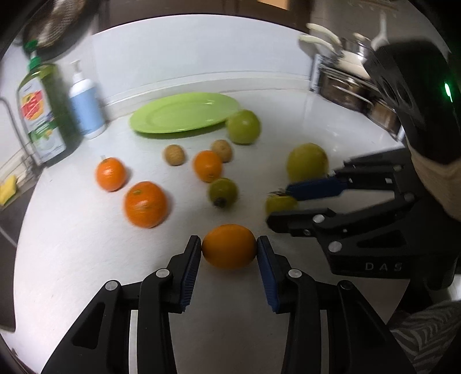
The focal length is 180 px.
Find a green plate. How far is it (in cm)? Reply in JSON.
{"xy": [183, 112], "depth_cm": 32.8}
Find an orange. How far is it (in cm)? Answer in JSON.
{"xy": [229, 246], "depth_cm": 10.7}
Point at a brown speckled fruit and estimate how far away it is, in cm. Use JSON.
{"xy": [173, 153], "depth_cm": 19.8}
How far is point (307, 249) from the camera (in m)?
0.137
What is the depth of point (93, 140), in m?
0.283
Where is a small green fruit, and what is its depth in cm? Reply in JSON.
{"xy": [223, 191], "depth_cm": 15.3}
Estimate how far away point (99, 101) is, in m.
0.306
